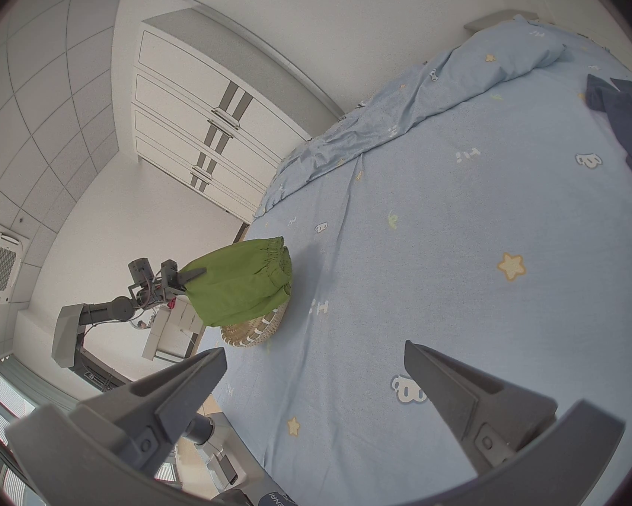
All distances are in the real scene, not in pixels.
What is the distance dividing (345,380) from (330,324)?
108 millimetres

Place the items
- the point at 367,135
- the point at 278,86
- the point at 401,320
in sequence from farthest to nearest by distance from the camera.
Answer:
the point at 278,86, the point at 367,135, the point at 401,320

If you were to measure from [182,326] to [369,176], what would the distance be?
3282mm

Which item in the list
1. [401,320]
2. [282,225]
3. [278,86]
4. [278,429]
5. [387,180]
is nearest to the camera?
[401,320]

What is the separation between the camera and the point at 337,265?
1.395ft

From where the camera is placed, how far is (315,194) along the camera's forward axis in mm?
718

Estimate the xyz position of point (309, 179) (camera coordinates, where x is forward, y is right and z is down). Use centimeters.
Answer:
(81.0, -2.9, -31.8)

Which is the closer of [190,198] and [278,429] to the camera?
[278,429]

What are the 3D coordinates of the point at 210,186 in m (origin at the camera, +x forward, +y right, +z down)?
(1.934, -1.179, -0.750)

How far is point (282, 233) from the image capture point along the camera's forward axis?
2.507ft

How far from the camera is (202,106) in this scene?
3.502 ft

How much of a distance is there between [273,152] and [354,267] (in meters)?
1.331

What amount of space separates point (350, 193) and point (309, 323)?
364mm

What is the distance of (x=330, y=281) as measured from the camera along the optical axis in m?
0.415

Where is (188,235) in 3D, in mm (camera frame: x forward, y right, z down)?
(2837, -2123, -289)

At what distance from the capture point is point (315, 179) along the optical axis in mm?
801

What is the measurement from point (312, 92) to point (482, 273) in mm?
1720

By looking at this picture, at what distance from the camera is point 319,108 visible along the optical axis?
4.308 ft

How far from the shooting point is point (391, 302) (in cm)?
28.7

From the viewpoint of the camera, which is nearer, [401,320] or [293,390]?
[401,320]

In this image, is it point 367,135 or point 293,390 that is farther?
point 367,135

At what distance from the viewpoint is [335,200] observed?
0.577 m

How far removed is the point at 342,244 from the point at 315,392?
31.2 centimetres
